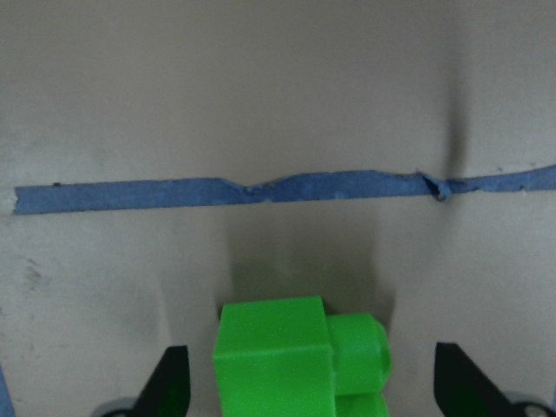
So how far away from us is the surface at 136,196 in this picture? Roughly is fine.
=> 0.14 m
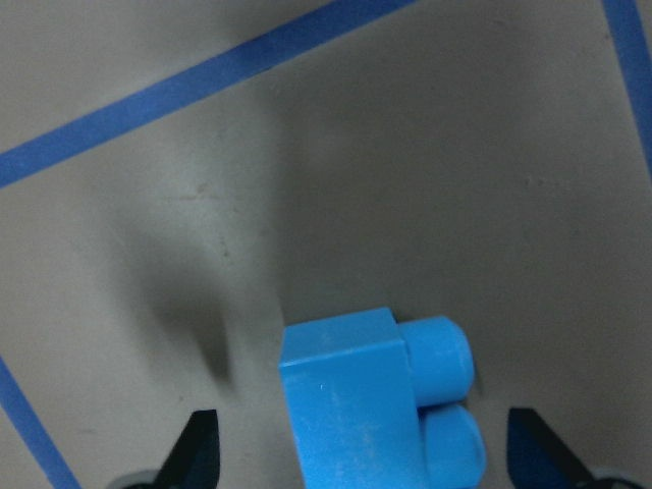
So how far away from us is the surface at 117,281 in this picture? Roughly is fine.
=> 0.16 m
